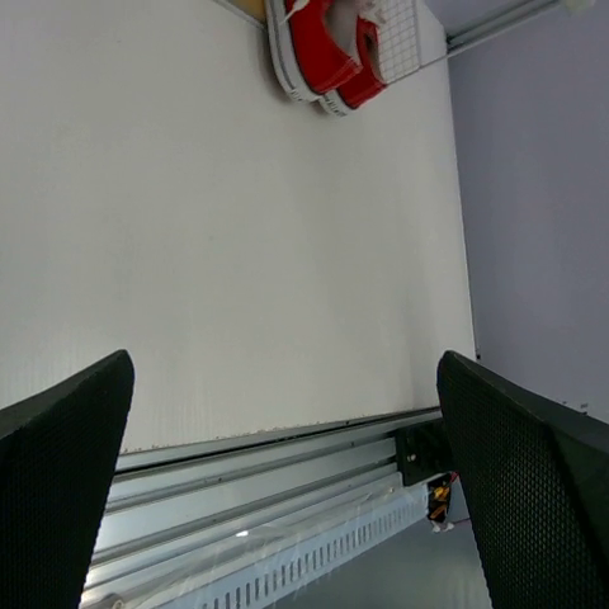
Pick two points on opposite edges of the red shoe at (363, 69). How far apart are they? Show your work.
Real size ≈ 9.4 cm
Endpoints: (342, 114), (377, 41)
Apparent size = sqrt((377 - 342)^2 + (114 - 41)^2) = 81 px
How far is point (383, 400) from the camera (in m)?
0.608
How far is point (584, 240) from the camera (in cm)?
85.8
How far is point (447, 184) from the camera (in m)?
0.858
